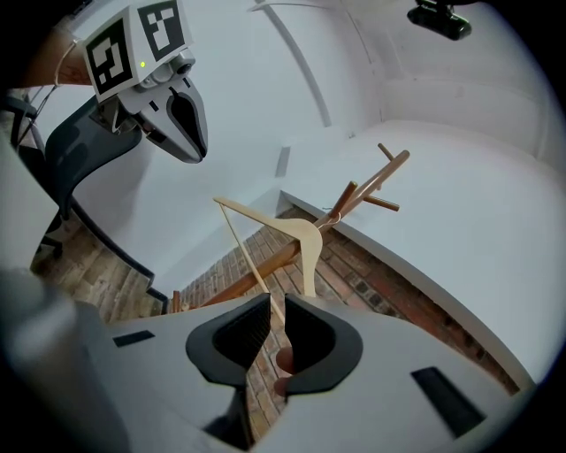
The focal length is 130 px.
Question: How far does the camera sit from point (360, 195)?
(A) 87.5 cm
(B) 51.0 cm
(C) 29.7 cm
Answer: C

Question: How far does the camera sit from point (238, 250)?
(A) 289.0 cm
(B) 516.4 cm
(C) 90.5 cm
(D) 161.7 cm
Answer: C

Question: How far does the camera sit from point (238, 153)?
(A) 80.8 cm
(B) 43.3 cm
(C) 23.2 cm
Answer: A

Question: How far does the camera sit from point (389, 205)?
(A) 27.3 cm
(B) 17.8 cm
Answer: A

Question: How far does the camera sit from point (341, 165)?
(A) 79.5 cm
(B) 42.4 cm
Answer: A

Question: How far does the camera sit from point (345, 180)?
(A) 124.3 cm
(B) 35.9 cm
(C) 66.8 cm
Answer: C

